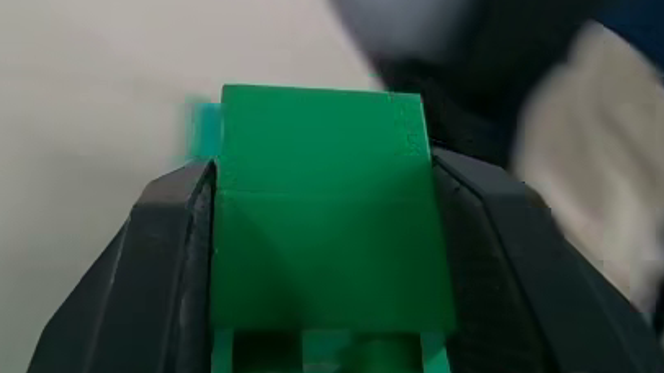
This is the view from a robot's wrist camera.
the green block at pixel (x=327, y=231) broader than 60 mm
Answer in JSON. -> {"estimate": false}
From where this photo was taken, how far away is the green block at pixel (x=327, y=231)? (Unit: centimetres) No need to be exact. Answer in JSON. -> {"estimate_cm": 9}
